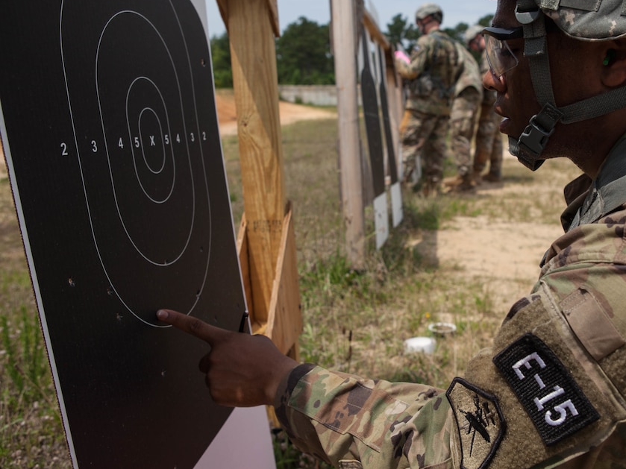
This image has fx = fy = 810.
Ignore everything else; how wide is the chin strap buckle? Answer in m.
about 0.025 m
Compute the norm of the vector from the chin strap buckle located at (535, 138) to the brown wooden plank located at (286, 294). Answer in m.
about 0.495 m
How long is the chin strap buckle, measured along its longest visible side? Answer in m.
about 0.064 m
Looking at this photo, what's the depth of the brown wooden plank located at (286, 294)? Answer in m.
about 1.143 m
